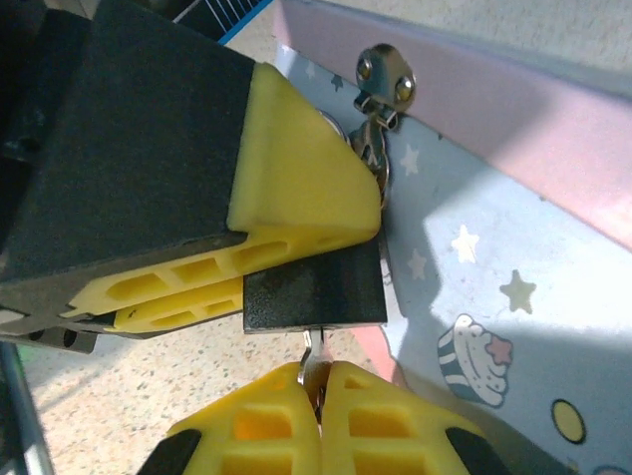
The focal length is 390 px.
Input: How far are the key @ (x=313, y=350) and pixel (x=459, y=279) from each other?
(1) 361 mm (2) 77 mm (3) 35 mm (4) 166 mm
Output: 3
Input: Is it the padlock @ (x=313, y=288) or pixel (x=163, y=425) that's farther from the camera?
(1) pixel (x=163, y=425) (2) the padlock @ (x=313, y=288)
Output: 1
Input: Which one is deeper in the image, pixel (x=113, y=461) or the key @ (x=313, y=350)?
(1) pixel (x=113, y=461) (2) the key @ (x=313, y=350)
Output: 1
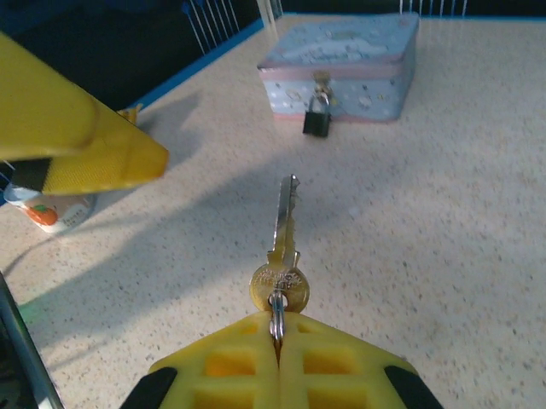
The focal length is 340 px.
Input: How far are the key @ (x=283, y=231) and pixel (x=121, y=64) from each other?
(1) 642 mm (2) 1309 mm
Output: 1
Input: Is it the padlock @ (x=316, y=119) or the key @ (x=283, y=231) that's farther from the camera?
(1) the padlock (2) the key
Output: 1
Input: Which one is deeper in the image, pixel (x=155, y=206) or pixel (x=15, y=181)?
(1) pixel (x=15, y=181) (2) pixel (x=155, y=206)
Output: 2
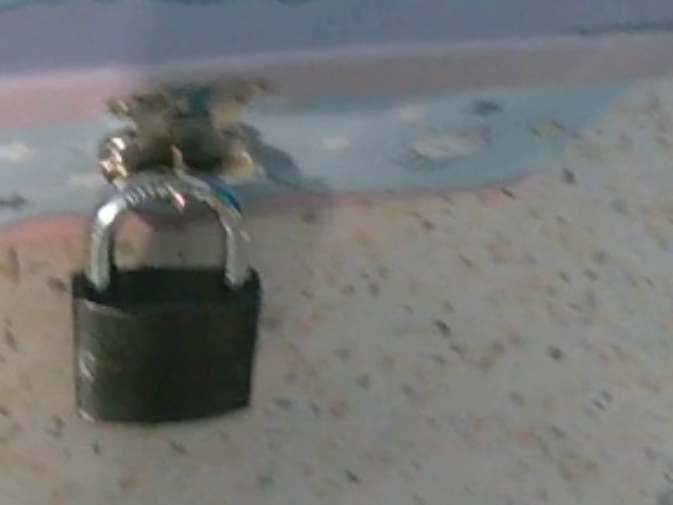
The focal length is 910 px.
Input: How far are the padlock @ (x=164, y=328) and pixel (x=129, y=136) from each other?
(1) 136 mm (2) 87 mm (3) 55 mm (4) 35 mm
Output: 4
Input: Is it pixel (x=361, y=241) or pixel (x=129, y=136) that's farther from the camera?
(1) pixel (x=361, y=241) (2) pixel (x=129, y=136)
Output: 1
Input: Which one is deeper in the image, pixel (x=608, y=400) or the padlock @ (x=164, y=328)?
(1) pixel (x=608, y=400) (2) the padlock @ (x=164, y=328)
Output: 1
